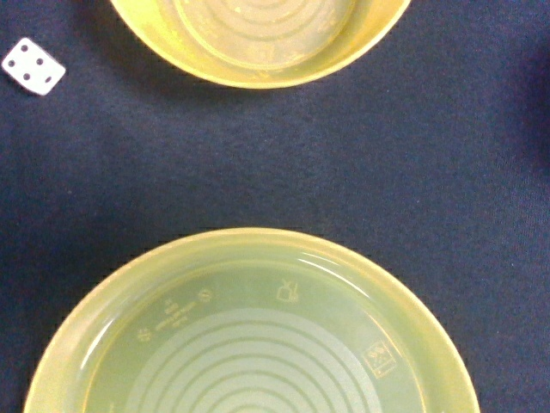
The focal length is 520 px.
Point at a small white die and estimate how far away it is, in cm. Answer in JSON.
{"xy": [33, 66], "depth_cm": 22.5}
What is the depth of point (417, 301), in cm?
21.6
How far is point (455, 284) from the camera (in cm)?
22.9
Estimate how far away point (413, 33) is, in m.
0.231
